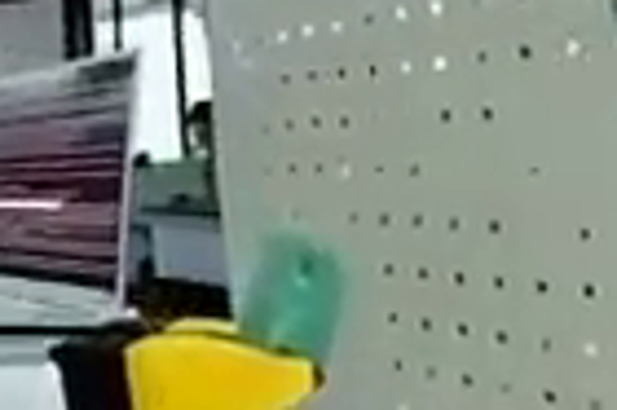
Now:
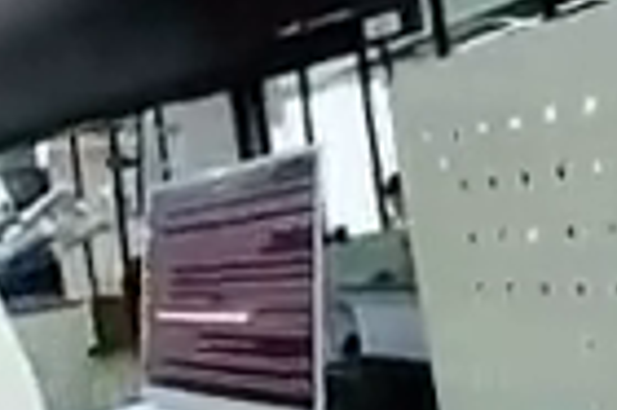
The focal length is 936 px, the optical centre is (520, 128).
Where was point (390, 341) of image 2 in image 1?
[184, 264]
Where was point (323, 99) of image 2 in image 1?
[138, 24]
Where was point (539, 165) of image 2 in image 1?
[325, 68]
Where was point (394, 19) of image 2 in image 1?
out of view
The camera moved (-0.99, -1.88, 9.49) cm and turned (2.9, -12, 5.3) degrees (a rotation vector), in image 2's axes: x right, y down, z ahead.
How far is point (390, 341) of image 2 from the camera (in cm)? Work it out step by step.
In image 1: (184, 264)
Lens distortion: too large to triangulate
Depth by eye ~ 309.8 cm
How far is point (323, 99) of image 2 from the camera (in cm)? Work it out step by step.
In image 1: (138, 24)
Lens distortion: too large to triangulate
Depth by eye ~ 601.5 cm
